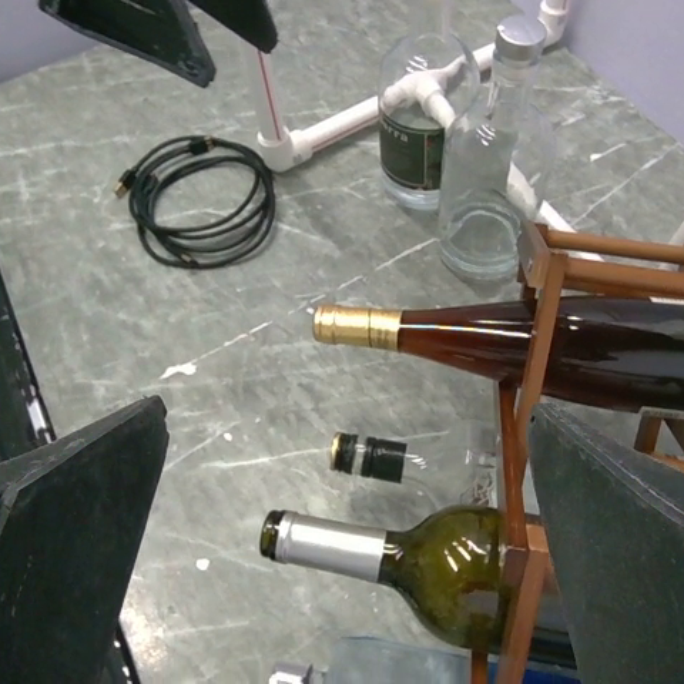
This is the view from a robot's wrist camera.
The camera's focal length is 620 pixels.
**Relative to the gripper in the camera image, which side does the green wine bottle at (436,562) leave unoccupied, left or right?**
Left.

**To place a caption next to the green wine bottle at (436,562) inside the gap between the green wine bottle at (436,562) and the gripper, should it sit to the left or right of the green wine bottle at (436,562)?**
Left.

